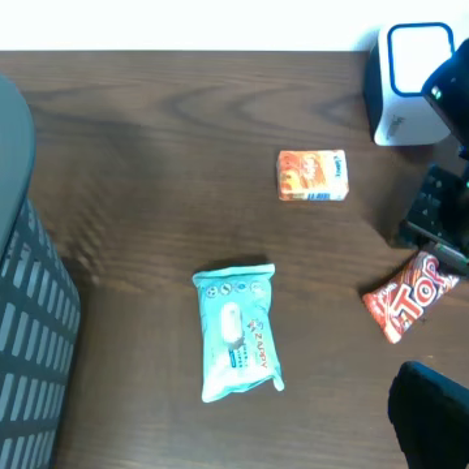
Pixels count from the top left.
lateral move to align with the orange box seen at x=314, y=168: right 5.7in
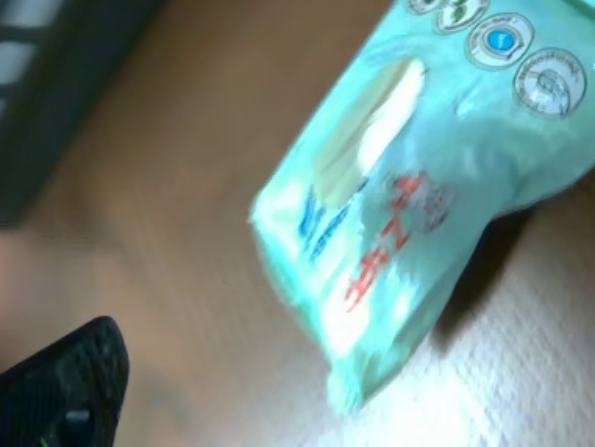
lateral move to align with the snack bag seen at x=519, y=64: right 1.3in
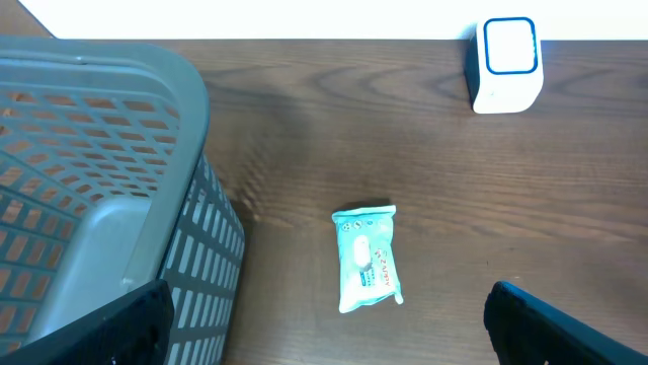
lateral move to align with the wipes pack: right 2.1in
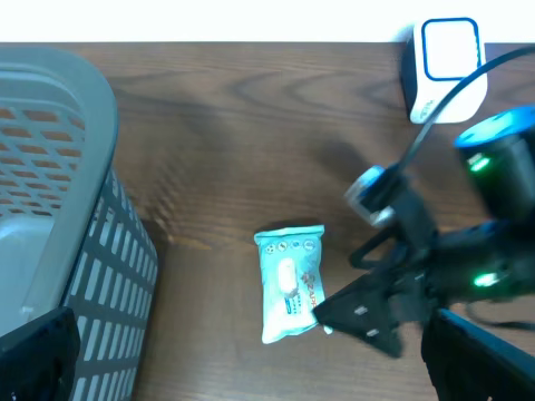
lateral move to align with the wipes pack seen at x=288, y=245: right 1.9in
